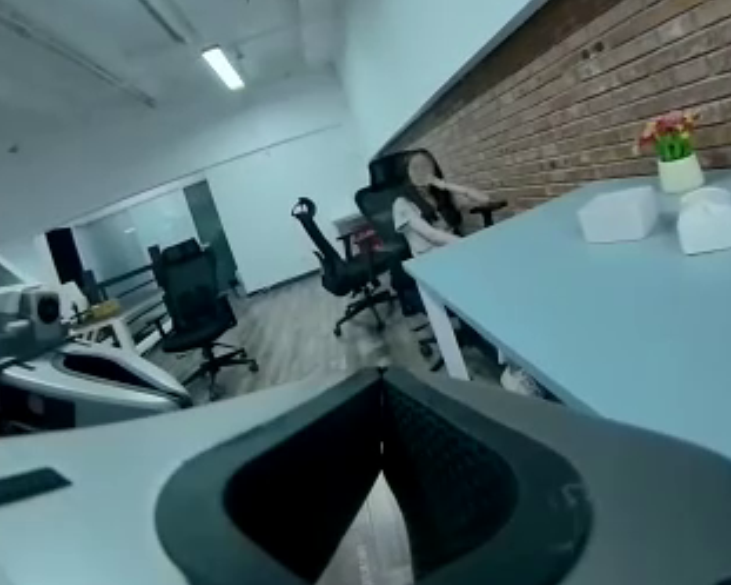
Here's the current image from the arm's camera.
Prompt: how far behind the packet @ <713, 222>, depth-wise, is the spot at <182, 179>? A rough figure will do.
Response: 394 centimetres

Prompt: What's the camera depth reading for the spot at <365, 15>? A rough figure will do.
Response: 225 centimetres

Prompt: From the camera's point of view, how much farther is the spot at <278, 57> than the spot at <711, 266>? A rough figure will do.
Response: 332 centimetres

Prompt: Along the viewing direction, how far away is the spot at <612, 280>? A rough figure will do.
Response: 46 centimetres

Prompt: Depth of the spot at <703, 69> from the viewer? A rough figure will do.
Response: 53 centimetres

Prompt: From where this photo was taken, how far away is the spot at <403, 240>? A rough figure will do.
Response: 178 centimetres

